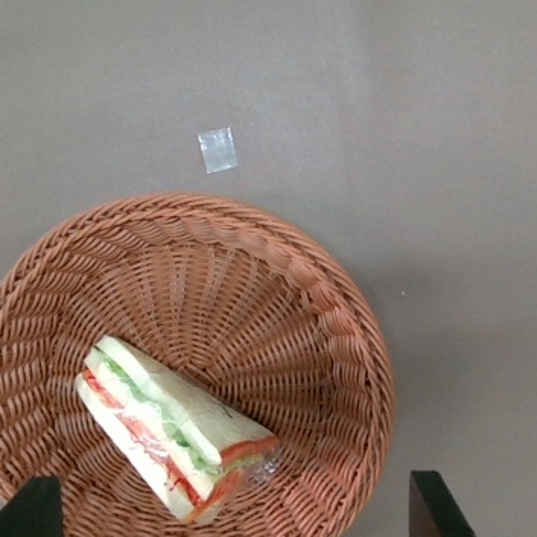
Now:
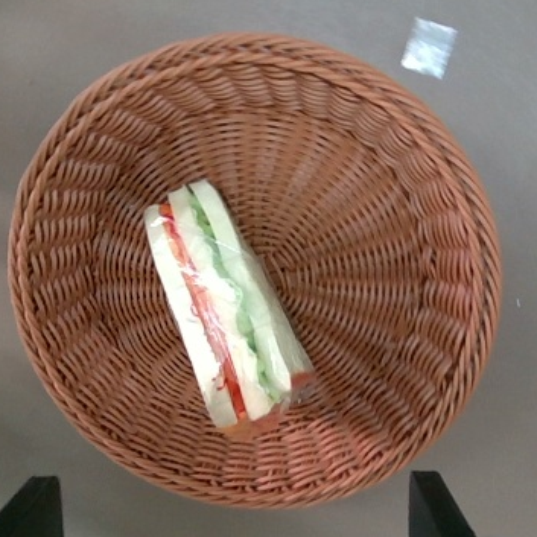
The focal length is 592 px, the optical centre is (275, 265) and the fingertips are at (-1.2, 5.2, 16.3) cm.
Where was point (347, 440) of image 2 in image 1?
[330, 476]
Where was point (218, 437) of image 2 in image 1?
[232, 531]
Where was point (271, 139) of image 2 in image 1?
[140, 277]
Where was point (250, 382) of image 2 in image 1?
[190, 471]
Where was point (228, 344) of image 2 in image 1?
[165, 451]
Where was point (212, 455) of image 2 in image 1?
out of view
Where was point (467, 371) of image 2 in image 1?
[378, 371]
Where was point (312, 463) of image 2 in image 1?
[313, 510]
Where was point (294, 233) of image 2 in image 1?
[195, 337]
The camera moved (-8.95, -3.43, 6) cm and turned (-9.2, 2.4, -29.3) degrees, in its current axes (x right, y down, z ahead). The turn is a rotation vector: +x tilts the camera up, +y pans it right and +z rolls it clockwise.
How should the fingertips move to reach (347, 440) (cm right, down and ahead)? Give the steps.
Same point in image 1: (330, 476)
Lens distortion: small
With the camera's turn undone = (330, 476) rotated by (9.2, -2.4, 29.3) degrees = (222, 372)
Shift in x = 222 - 347 = -125 px
Pixels from centre = 222 - 275 = -53 px
Depth = (focal length * move right - pixels from centre * move ahead) / shift = (592 * (-8.95) - (-53) * 6) / (-125) = (-5298.4 - (-318)) / (-125) = -4980.4 / (-125) = 39.8 cm
Right of the camera = (x - centre x) * depth / focal length = (347 - 275) * 39.8 / 592 = 4.8 cm
Down from the camera = (y - centre y) * depth / focal length = (440 - 265) * 39.8 / 592 = 11.8 cm
From the fingertips = (right, down, depth) - fingertips = (4.8, 11.8, 39.8) - (-1.2, 5.2, 16.3) = (6.0, 6.6, 23.5) cm
Between the fingers? no
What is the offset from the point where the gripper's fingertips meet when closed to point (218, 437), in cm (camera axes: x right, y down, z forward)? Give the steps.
Same point in image 1: (232, 531)
Lens distortion: small
With the camera's turn undone = (232, 531) rotated by (9.2, -2.4, 29.3) degrees = (114, 371)
Shift in x = 114 - 218 = -104 px
Pixels from centre = 114 - 275 = -161 px
Depth = (focal length * move right - pixels from centre * move ahead) / shift = (592 * (-8.95) - (-161) * 6) / (-104) = (-5298.4 - (-966)) / (-104) = -4332.4 / (-104) = 41.7 cm
Right of the camera = (x - centre x) * depth / focal length = (218 - 275) * 41.7 / 592 = -4.0 cm
Down from the camera = (y - centre y) * depth / focal length = (437 - 265) * 41.7 / 592 = 12.1 cm
From the fingertips = (right, down, depth) - fingertips = (-4.0, 12.1, 41.7) - (-1.2, 5.2, 16.3) = (-2.8, 6.9, 25.4) cm
Between the fingers? no
